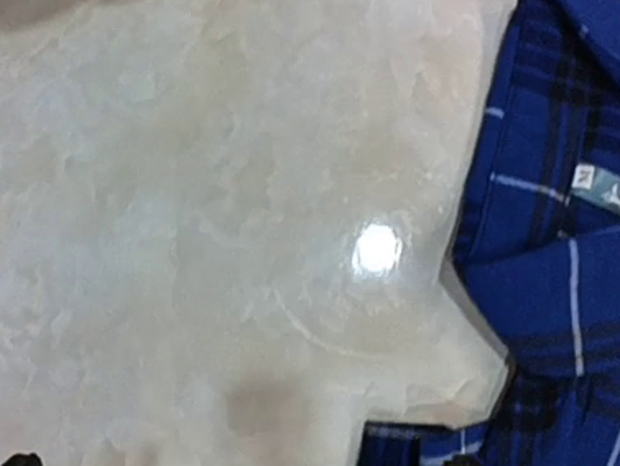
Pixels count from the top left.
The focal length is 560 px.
Query: Depth estimate for the spot at pixel (267, 86), please.
Result: 23.4 centimetres.
Query: How far into the scene is the spot at pixel (275, 379), counting from the camera?
Result: 21.3 centimetres.
Query: In the actual world, the spot at pixel (142, 63) is how far from the spot at pixel (520, 320)?
Result: 19.2 centimetres.
Query: Quick one: depth of the spot at pixel (142, 63)?
Result: 23.8 centimetres.
Query: Depth order question: does the spot at pixel (208, 13) come after the spot at pixel (520, 320) going away from the camera?
Result: Yep.
Query: Range to the spot at pixel (469, 15)?
Result: 23.7 centimetres.
Query: How far into the scene is the spot at pixel (185, 424), counting from the camera?
Result: 21.1 centimetres.
